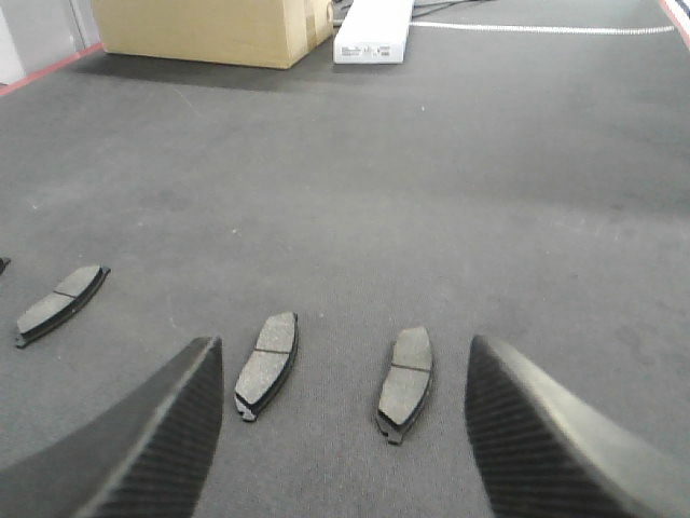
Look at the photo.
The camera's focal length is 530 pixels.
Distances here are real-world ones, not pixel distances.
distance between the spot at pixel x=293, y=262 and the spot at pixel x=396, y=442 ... 9.3 in
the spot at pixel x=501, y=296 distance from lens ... 20.3 in
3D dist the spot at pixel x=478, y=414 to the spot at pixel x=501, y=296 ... 16.6 in
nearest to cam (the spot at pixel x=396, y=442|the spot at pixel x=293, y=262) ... the spot at pixel x=396, y=442
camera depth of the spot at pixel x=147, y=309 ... 20.7 in
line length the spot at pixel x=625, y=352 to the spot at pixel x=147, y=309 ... 17.3 in
